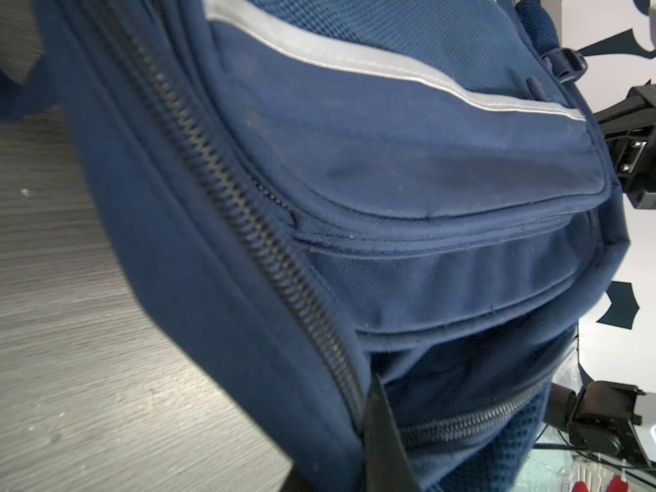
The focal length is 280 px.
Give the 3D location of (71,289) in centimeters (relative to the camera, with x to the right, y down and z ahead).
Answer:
(-13.4, 2.1, 15.5)

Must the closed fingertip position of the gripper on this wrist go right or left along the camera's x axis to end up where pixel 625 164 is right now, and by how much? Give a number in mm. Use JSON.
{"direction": "right", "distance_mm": 242}

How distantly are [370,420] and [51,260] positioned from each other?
174mm

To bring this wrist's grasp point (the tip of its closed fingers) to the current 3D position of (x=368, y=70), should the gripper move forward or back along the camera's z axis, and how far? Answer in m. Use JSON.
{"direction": "back", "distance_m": 0.019}

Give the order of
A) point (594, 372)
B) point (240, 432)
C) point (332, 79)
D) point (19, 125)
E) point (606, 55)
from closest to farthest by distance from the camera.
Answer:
point (332, 79) → point (19, 125) → point (240, 432) → point (606, 55) → point (594, 372)

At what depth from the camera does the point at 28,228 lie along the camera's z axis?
0.145 m

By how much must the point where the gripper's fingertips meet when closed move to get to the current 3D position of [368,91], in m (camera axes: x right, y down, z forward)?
(0.006, -0.088, -0.020)

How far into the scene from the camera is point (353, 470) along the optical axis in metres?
0.064

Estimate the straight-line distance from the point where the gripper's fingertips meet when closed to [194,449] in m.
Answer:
0.152

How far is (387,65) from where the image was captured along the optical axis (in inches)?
3.13

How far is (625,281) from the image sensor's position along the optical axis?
563 millimetres

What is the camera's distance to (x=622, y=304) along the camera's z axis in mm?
572

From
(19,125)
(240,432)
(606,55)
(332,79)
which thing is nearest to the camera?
(332,79)

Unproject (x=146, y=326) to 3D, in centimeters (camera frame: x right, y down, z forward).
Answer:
(-10.7, 4.5, 17.3)

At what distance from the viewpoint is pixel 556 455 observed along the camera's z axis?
1.816 ft

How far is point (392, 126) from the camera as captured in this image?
0.081 m

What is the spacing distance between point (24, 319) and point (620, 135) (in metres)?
0.413

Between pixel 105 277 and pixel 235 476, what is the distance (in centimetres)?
15.5

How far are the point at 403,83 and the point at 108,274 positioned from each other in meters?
0.177

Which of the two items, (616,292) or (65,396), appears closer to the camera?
(65,396)

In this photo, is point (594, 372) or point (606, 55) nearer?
point (606, 55)

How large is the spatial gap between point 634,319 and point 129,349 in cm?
87.5

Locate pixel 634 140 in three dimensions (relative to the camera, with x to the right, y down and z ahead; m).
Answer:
(0.247, -0.079, 0.203)

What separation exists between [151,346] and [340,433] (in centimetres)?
15.5

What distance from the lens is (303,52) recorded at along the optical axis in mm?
67

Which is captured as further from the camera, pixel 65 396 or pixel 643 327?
pixel 643 327

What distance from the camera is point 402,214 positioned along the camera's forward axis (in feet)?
0.240
